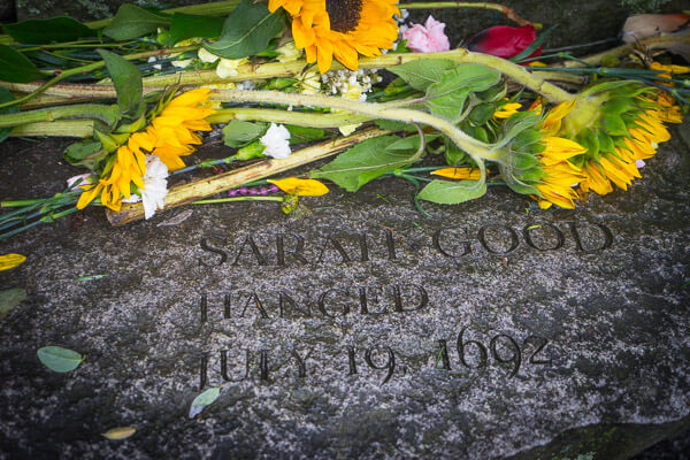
Q: What's the z-distance of point column 239, row 212 from the camera? A rough figure will do.
A: 76 cm
Q: Checking: how far is the flower stem @ column 244, row 175 from my camera right now? A rough figure will do.
A: 76 cm
Q: From the camera's point of view, is the white carnation @ column 152, row 186 more than 100 cm away?
A: no
Q: Where along the depth axis is the green stem @ column 367, row 110, counting from the camera? A rough figure will do.
A: 71 cm
Q: The sunflower @ column 613, row 132 — depth? A rough figure will do.
A: 73 cm
